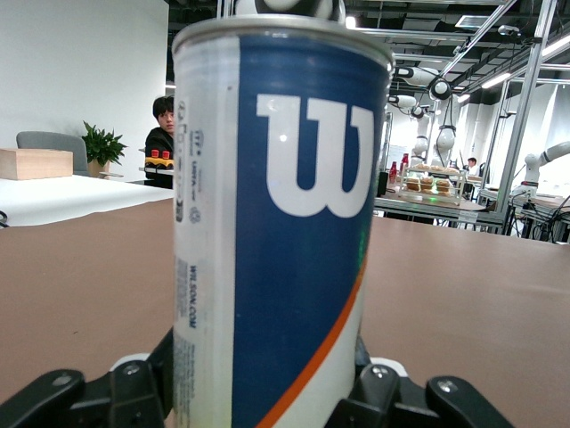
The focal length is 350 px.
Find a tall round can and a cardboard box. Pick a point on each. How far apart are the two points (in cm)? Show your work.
Tall round can: pixel (280, 102), depth ≈ 7.8 cm
Cardboard box: pixel (20, 164), depth ≈ 109.4 cm
Offset in the image plane ≈ 86.4 cm
Depth offset = 109.4 - 7.8 = 101.6 cm
Straight-line distance = √(offset in the image plane² + depth offset²) = √(86.4² + 101.6²) = 133.4 cm
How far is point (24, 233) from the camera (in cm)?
57.5
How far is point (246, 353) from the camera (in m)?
0.09
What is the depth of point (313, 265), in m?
0.09
